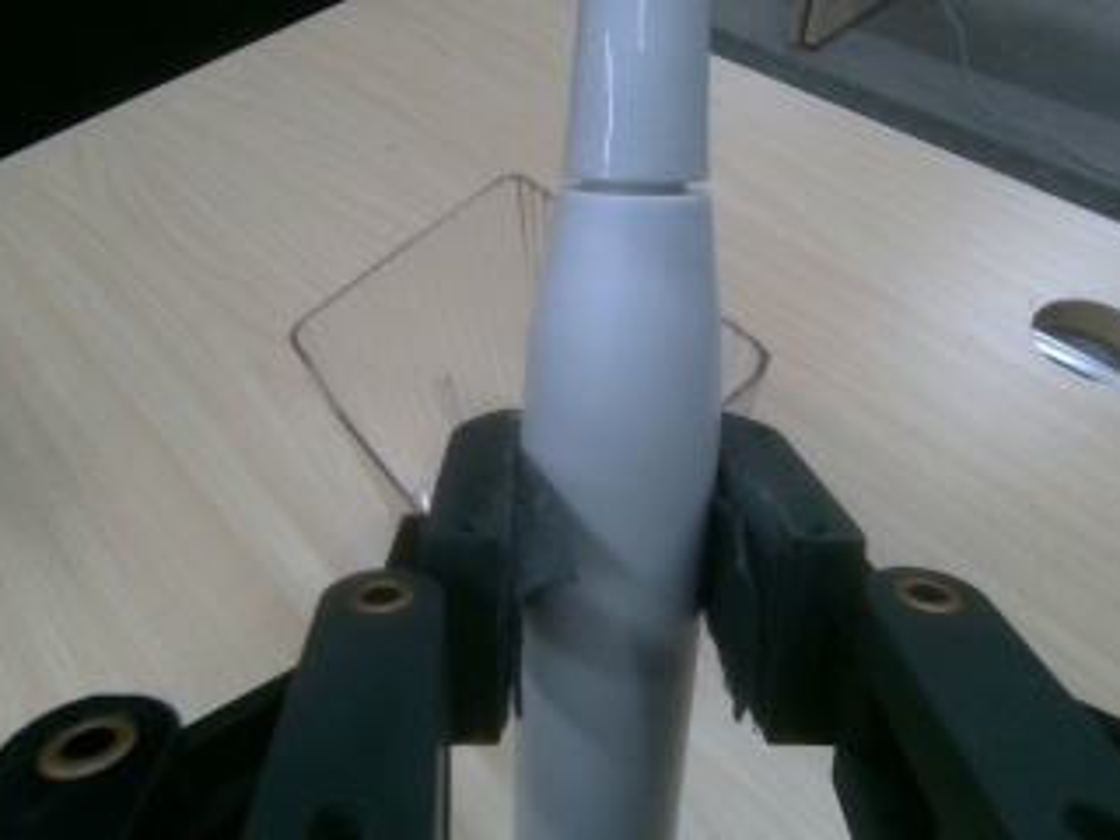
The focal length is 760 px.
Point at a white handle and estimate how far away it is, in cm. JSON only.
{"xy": [624, 316], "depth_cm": 8.1}
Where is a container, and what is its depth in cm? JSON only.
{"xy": [358, 351], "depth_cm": 24.6}
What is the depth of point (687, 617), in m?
0.09
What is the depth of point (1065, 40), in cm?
131.5
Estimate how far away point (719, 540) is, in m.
0.09
